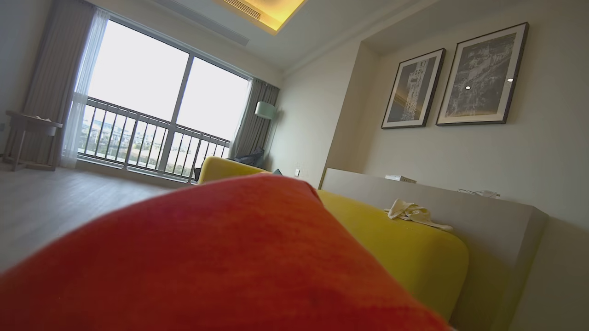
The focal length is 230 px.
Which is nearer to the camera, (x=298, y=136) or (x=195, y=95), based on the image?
(x=298, y=136)

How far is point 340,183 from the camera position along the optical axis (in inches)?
67.02

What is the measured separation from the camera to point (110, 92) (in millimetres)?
2814

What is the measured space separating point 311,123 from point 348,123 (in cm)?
45.5

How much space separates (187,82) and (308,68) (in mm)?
1701

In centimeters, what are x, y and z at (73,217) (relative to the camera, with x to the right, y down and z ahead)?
(-150.5, 36.4, 151.0)

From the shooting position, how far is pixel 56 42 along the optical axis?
2.364 metres

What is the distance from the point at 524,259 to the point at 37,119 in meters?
3.669

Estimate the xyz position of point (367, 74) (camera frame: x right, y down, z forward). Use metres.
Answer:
(0.681, -0.835, 2.099)

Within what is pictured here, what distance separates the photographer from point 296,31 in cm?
250.5

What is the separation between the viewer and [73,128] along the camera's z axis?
8.395 ft

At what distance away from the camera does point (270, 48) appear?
297.4 centimetres

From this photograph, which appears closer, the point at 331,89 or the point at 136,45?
the point at 331,89

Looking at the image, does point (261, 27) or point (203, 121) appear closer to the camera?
point (261, 27)

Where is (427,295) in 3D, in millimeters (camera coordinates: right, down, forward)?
(457, 449, 767)

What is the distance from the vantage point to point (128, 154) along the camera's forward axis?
9.769 ft

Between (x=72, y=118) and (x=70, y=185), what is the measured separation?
3.170ft

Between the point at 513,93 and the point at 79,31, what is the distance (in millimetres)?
3962

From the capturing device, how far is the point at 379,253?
96.9 cm

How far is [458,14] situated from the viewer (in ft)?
4.860

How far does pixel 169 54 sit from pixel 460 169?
3.502 metres
